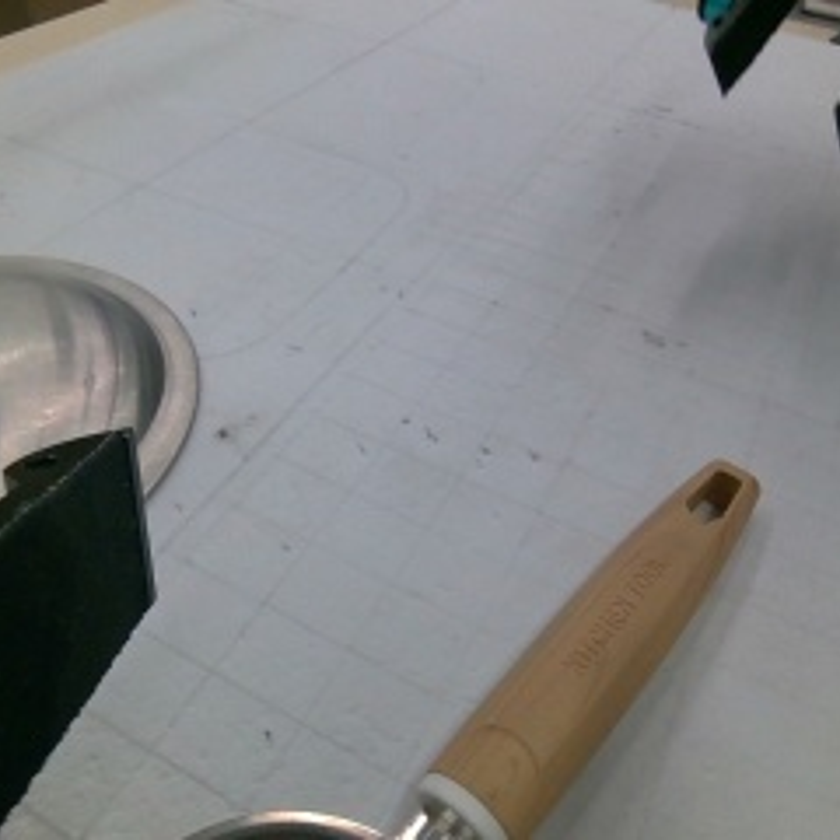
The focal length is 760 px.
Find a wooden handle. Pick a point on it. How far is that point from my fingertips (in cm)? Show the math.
Where the fingertips would meet: at (499, 470), depth ≈ 11.4 cm
Wooden handle: at (523, 743), depth ≈ 14.2 cm
Forward = object depth - fingertip depth = 14.2 - 11.4 = 2.8 cm
Right of the fingertips ≈ 0.7 cm
Down from the fingertips ≈ 5.3 cm
Straight-line distance = sqrt(forward^2 + right^2 + down^2) = sqrt(2.8^2 + 0.7^2 + 5.3^2) = 6.0 cm
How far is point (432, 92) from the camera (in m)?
0.399
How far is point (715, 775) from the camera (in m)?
0.160
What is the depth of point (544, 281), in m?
0.285
